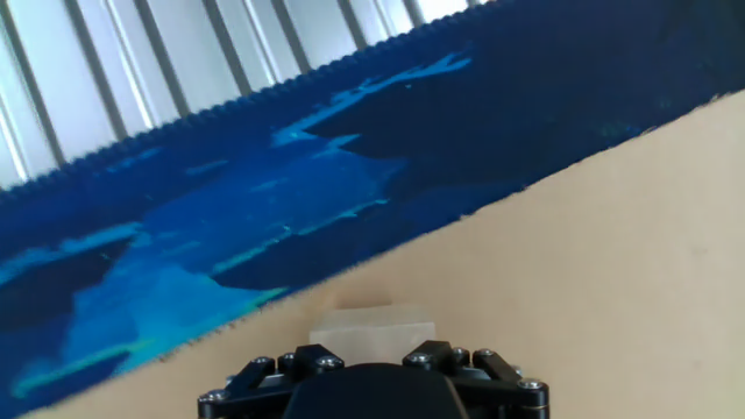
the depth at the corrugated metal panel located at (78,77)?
Around 0.326 metres.
